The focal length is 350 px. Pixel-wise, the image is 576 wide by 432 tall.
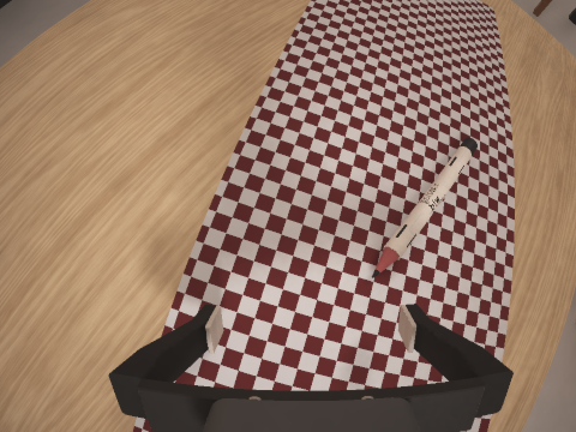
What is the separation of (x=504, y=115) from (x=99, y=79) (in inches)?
13.82

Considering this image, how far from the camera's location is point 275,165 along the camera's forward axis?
8.61 inches

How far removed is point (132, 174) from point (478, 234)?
9.40 inches

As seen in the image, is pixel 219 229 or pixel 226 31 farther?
pixel 226 31

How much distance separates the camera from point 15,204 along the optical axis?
183 mm

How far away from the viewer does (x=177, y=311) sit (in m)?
0.180

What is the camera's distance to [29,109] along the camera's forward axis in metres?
0.206

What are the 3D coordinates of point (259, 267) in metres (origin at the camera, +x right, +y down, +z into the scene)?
(-0.016, 0.029, 0.195)

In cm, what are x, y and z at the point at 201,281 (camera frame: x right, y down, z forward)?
(-4.9, 3.6, 18.7)

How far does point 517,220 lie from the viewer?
9.34 inches

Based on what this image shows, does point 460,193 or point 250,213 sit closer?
point 250,213

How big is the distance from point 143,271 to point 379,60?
24.3 cm

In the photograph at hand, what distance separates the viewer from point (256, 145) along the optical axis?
8.71 inches

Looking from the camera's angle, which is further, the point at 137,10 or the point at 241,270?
the point at 137,10

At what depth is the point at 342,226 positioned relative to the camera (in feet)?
0.693

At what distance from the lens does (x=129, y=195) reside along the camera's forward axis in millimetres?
198

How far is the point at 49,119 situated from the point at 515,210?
1.198 feet

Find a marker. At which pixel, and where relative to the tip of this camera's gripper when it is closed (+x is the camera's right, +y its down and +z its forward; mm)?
(425, 207), offset (77, -57, 47)
